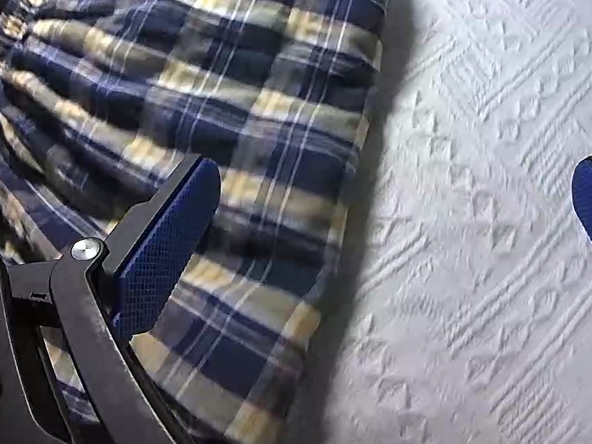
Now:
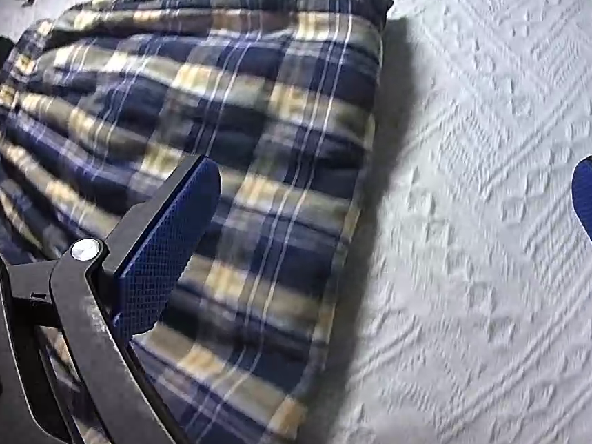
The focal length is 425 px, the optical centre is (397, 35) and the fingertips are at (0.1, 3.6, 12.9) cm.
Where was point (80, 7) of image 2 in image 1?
out of view
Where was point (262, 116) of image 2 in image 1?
[279, 36]
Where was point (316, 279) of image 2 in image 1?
[331, 182]
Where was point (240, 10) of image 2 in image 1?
out of view
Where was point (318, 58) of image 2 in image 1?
out of view
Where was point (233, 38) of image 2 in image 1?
out of view
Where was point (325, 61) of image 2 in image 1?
out of view
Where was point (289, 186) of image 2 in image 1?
[304, 100]
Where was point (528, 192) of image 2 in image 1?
[521, 115]
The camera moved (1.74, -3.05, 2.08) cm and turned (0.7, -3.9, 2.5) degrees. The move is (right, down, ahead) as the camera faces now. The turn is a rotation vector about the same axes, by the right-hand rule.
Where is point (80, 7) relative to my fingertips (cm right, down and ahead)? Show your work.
In image 1: out of view, so can't triangulate
Depth by eye ≈ 20.7 cm
Right of the camera ≈ -19.4 cm
Down from the camera ≈ -1.7 cm
From the fingertips = (right, down, depth) - fingertips = (-19.4, -1.7, 20.7) - (0.1, 3.6, 12.9) = (-19.5, -5.3, 7.8) cm
Would the fingertips close on that exact spot? no
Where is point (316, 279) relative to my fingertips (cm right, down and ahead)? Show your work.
In image 1: (331, 182)
Lens distortion: too large to triangulate
Depth by eye ≈ 13.5 cm
Right of the camera ≈ -3.0 cm
Down from the camera ≈ 8.9 cm
From the fingertips = (right, down, depth) - fingertips = (-3.0, 8.9, 13.5) - (0.1, 3.6, 12.9) = (-3.1, 5.3, 0.6) cm
Would the fingertips close on that exact spot? no
